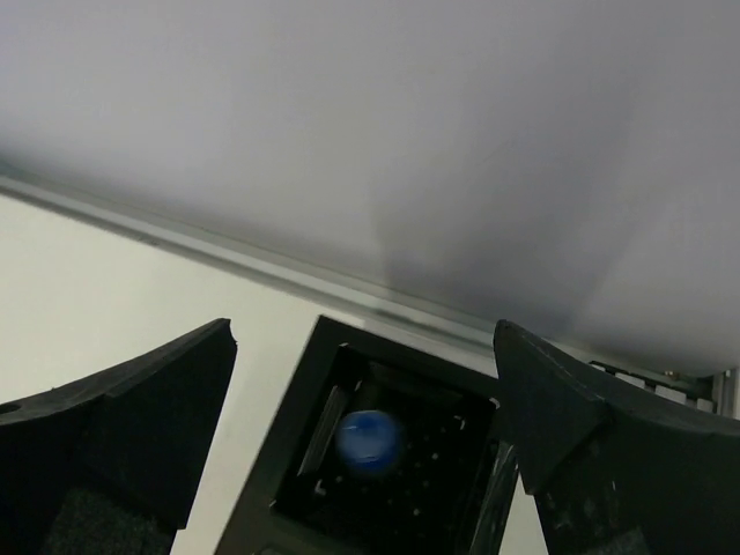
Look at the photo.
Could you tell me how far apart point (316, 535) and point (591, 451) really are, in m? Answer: 0.140 m.
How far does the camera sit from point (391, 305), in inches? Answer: 14.7 in.
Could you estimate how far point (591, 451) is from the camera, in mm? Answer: 81 mm.
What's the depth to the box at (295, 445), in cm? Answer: 19.5 cm.
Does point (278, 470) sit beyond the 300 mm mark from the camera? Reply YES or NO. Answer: NO.
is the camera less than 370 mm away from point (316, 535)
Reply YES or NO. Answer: YES.
